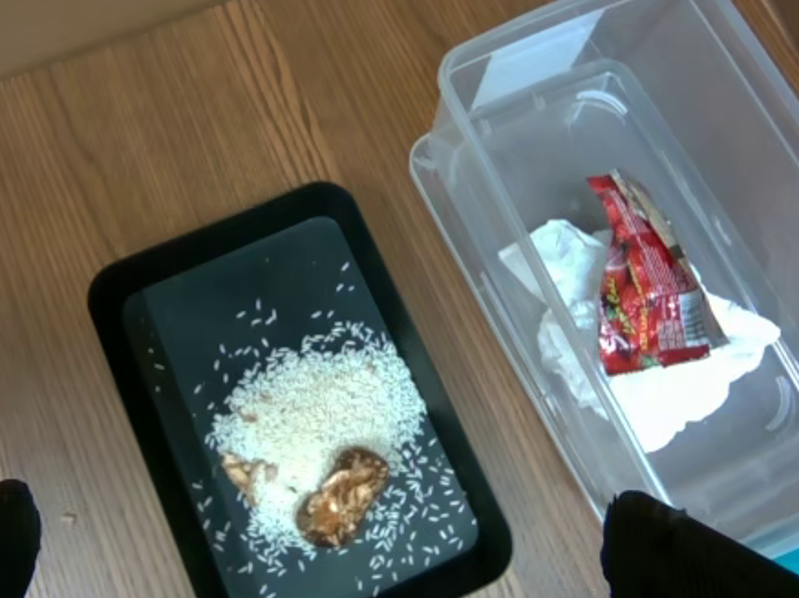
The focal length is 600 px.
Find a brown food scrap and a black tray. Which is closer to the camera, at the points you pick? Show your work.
Brown food scrap: pixel (335, 507), depth ≈ 38.1 cm
Black tray: pixel (275, 256), depth ≈ 42.3 cm
Comparison: 38.1 < 42.3
Closer to the camera: brown food scrap
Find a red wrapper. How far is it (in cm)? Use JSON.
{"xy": [657, 324], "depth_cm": 35.9}
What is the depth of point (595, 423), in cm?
37.7
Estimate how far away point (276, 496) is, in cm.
38.8
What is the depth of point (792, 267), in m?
0.394
